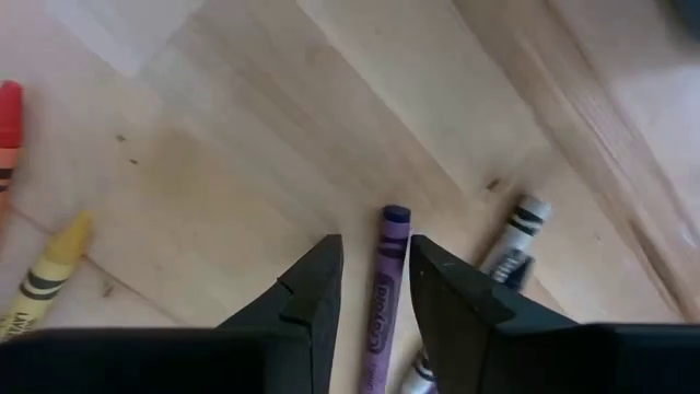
camera range to the yellow crayon located at (46, 268) = 0.091m.
left-right and up-down from the gripper's centerline to the purple crayon located at (386, 280) = 0.002m right, 0.008m down.
left/right shift for the yellow crayon located at (46, 268) = 0.088m left.
